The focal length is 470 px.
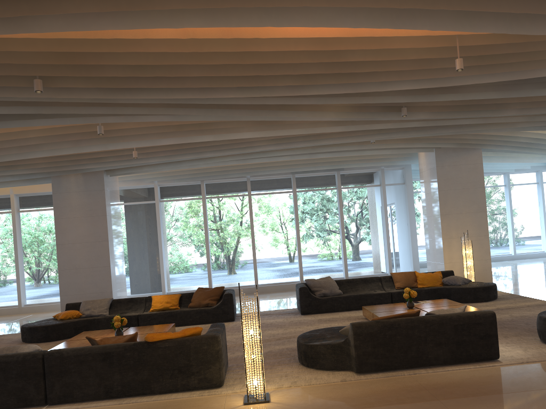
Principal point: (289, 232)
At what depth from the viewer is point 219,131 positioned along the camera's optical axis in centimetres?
861

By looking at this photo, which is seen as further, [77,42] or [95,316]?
[95,316]

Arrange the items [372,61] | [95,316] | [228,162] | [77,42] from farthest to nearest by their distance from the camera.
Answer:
[228,162] → [95,316] → [372,61] → [77,42]

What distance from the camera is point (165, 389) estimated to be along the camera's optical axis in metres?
5.11

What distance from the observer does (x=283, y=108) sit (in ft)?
24.1

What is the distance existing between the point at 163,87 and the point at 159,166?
571cm

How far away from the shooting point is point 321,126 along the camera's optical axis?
28.6 feet

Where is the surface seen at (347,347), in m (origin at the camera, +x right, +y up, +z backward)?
(0.67, -1.33, -5.41)

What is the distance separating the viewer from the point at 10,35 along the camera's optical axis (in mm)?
4932

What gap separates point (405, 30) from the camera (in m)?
5.70

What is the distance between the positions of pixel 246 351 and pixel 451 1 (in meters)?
3.85

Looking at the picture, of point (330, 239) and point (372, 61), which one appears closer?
point (372, 61)

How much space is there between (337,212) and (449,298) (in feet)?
18.6

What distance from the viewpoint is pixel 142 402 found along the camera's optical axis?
4.95 meters

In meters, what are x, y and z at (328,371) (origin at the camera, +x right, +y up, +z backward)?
(0.45, -1.63, -5.49)

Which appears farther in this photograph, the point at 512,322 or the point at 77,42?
the point at 512,322

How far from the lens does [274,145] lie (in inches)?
392

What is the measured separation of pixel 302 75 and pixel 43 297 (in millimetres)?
11505

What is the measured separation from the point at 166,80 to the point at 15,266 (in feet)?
35.5

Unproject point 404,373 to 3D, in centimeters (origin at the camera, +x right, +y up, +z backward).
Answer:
(127, -156, -521)

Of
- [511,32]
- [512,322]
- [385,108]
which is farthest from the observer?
[385,108]

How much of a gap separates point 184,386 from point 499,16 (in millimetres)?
5067

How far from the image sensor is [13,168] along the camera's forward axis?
10.5 meters
